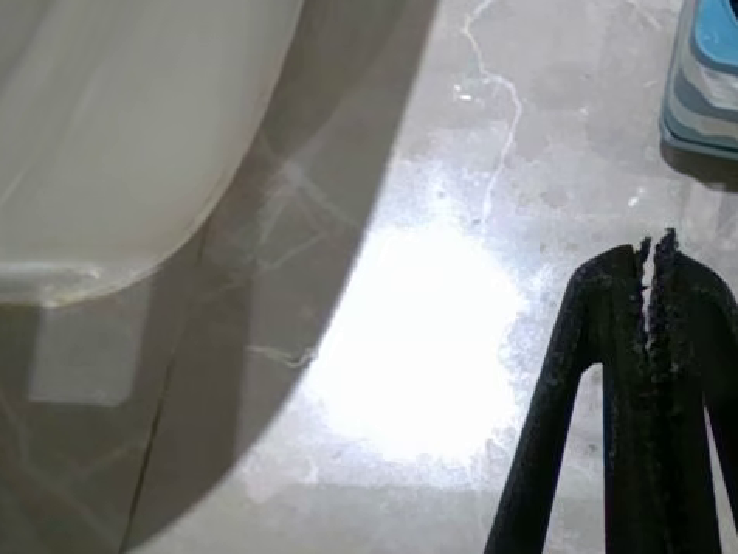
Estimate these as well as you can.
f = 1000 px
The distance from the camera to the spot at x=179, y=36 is 18.7 inches.
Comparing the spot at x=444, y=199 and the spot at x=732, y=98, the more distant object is the spot at x=444, y=199.
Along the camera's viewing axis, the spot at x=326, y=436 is 22.7 inches out.
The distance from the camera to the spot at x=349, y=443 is 22.6 inches.
